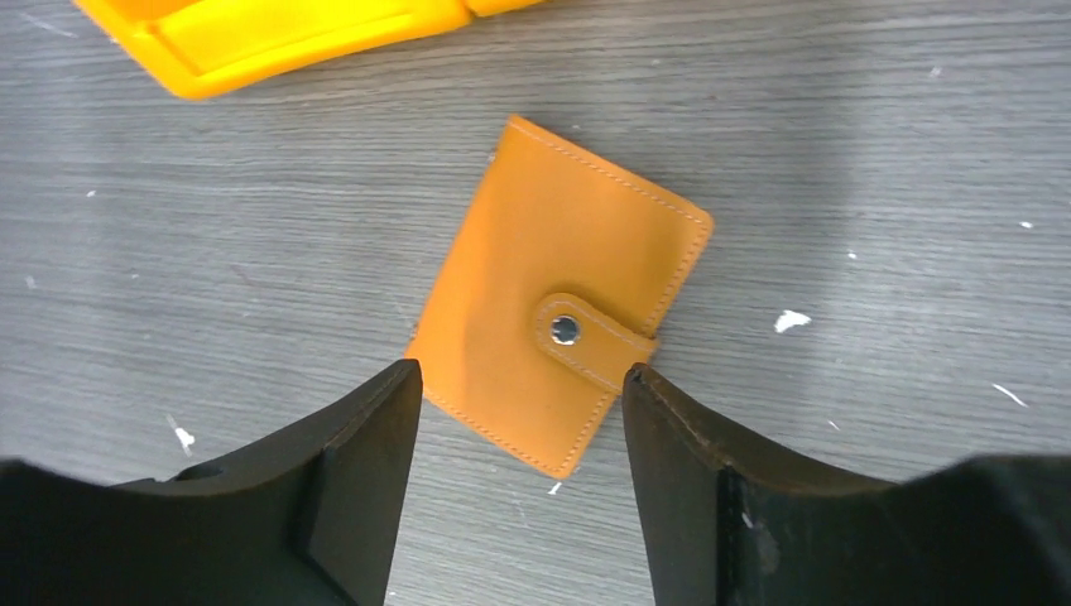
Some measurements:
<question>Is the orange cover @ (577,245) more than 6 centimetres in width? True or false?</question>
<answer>true</answer>
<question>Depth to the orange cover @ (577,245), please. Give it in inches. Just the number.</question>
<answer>6.9</answer>
